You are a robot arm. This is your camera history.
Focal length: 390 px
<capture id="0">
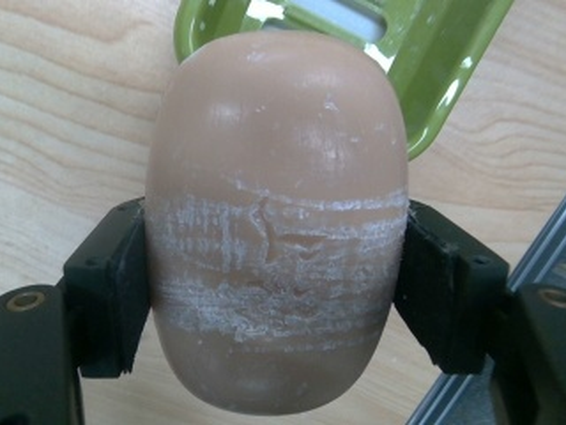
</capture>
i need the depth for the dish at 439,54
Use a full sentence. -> Relative to the camera, the dish at 439,54 sits at a depth of 138 mm.
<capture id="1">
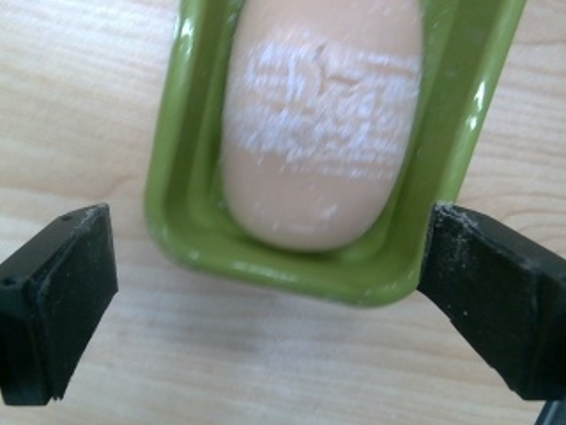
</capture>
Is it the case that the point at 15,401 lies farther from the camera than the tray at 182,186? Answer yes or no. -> No.
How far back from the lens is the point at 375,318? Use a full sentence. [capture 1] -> Looking through the camera, the point at 375,318 is about 167 mm away.
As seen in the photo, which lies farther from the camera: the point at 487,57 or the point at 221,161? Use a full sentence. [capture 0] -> Between the point at 487,57 and the point at 221,161, the more distant from the lens is the point at 487,57.
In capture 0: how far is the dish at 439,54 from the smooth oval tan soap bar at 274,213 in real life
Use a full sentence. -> The Euclidean distance from the smooth oval tan soap bar at 274,213 to the dish at 439,54 measures 104 mm.
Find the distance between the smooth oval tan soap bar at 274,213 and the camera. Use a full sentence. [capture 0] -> The z-distance from the camera to the smooth oval tan soap bar at 274,213 is 69 mm.
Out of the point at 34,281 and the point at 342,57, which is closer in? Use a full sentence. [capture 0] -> Weighing the point at 34,281 against the point at 342,57 for camera distance, the nearer is the point at 342,57.
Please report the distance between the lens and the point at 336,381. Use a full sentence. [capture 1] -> The point at 336,381 has a depth from the camera of 172 mm.
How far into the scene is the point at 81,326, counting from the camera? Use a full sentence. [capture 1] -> The camera is separated from the point at 81,326 by 77 mm.
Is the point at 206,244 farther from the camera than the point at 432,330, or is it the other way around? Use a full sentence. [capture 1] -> Comparing how far the point at 206,244 and the point at 432,330 are from the camera, the farther is the point at 432,330.
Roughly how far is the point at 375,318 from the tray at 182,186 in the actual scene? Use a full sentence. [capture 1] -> The tray at 182,186 lies at a distance from the point at 375,318 of about 100 mm.
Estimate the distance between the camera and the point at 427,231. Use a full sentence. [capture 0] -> Along the camera's viewing axis, the point at 427,231 is 86 mm out.
